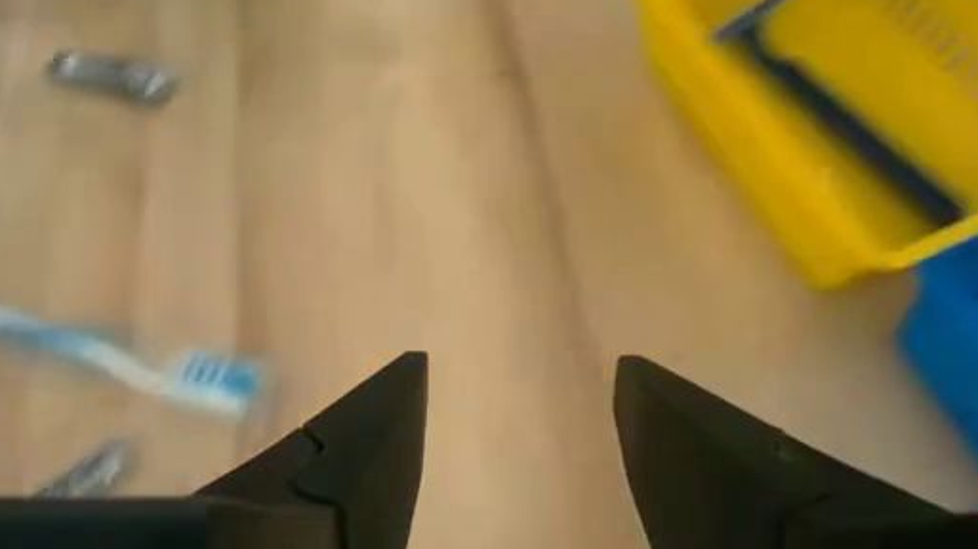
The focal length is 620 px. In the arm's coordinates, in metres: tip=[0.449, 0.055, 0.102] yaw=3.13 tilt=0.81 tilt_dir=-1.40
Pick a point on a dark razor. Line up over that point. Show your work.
Dark razor: pixel (832, 105)
Where the gripper would land: (567, 460)
Offset right in the image ≈ 0.108 m
Offset up in the image ≈ 0.126 m
Image right, in the arm's axes = (cos(yaw), sin(yaw)) = (cos(3.13), sin(3.13)) = (-1.000, 0.012)
Image up, in the arm's axes = (-sin(yaw), cos(yaw)) = (-0.012, -1.000)
Move = offset right × image right + offset up × image up = 0.108 × (-1.000, 0.012) + 0.126 × (-0.012, -1.000) = (-0.110, -0.125) m
New position = tip + move = (0.449, 0.055) + (-0.110, -0.125) = (0.339, -0.070) m
Distance to move = √((-0.110)² + (-0.125)²) = 0.167 m
Lined up to begin with (within 0.02 m)? 0.167 ≥ 0.02, so no
